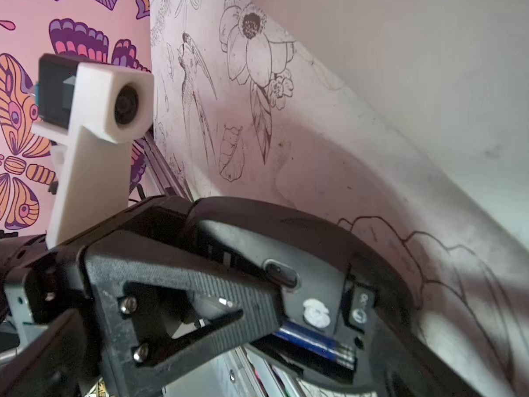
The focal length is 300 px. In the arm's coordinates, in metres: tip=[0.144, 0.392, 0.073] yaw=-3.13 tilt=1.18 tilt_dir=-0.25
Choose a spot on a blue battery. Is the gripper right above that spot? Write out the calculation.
Blue battery: at (293, 333)
Spot straight below the gripper: (302, 302)
Gap right in the image: about -0.004 m
Gap up in the image: about -0.016 m
Image right, in the arm's axes = (cos(yaw), sin(yaw)) = (cos(-3.13), sin(-3.13)) = (-1.000, -0.012)
Image up, in the arm's axes = (-sin(yaw), cos(yaw)) = (0.012, -1.000)
Move = gap right * image right + gap up * image up = -0.004 * (-1.000, -0.012) + (-0.016) * (0.012, -1.000) = (0.004, 0.016) m
Target = tip + move = (0.144, 0.392) + (0.004, 0.016) = (0.148, 0.408) m
Distance to move = sqrt(0.004^2 + 0.016^2) = 0.016 m
Lined up (within 0.02 m)? 0.016 < 0.02, so yes
